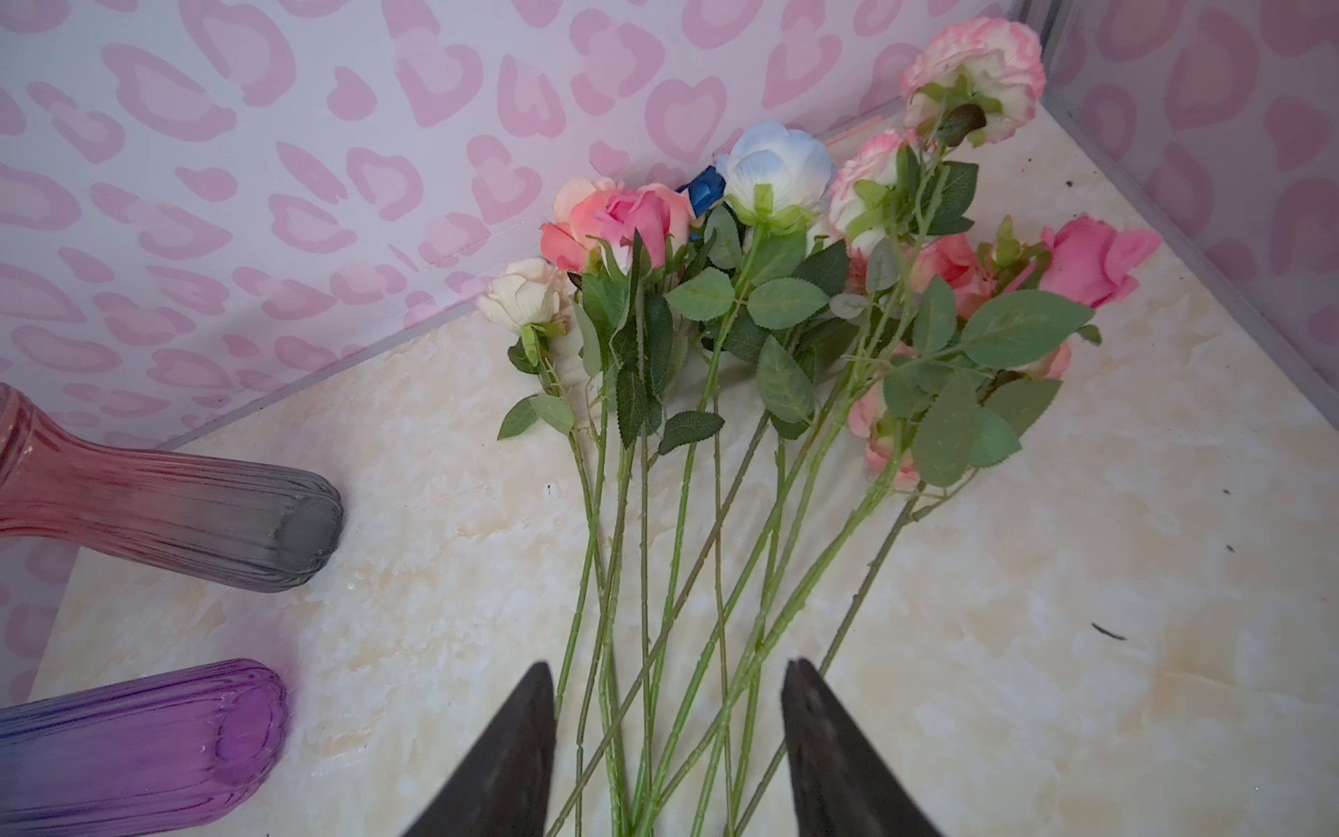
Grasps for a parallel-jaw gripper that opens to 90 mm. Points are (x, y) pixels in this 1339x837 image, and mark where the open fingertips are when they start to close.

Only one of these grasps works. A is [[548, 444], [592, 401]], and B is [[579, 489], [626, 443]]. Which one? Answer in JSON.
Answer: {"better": "A", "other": "slips"}

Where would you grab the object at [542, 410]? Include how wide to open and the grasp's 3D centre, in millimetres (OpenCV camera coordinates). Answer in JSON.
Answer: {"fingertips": [[541, 439], [588, 395]], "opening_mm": 53, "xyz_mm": [-85, -2, 400]}

